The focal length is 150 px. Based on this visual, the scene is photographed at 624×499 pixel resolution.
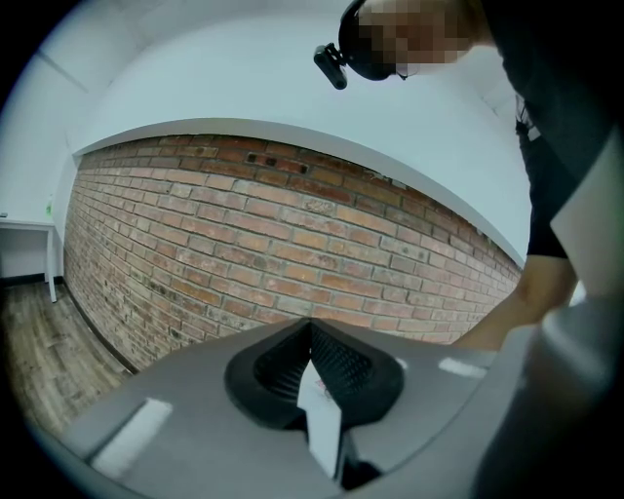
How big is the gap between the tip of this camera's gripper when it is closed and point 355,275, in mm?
391

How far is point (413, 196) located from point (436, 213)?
13.7 centimetres

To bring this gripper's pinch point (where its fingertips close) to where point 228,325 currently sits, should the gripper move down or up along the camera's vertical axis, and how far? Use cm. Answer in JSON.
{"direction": "down", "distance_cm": 21.2}

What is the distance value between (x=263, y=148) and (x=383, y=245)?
0.542m

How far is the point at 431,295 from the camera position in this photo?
506 millimetres

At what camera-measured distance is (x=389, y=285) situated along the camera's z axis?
487mm

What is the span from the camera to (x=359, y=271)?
0.476 meters

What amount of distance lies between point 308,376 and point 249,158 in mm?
716

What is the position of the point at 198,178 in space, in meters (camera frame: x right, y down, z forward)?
(-0.417, -0.258, 0.431)

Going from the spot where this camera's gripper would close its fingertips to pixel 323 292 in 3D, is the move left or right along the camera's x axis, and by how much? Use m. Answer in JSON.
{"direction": "right", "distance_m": 0.028}

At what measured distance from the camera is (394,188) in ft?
1.590

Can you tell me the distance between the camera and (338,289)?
47.1cm

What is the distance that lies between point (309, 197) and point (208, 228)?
0.358 metres

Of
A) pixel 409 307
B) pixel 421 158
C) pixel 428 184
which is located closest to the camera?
pixel 421 158

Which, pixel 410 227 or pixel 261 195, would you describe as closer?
pixel 261 195

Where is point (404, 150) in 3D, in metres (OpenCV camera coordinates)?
(0.269, -0.289, 0.342)

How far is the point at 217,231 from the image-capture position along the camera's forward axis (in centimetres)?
43.9

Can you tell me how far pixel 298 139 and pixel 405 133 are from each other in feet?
1.092

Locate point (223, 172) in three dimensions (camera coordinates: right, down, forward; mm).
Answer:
(-311, -272, 439)

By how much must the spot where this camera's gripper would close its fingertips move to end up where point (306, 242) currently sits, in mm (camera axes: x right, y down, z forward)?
(-25, -75, 352)

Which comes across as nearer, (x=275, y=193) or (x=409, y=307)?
(x=275, y=193)

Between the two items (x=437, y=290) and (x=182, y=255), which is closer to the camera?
(x=182, y=255)

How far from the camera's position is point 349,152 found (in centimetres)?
38.1

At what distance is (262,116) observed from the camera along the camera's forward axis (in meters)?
0.311

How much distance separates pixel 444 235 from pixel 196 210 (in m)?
0.980

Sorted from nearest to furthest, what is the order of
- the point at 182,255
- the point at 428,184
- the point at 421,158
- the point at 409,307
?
the point at 421,158 → the point at 428,184 → the point at 182,255 → the point at 409,307

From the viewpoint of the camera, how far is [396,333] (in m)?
0.492
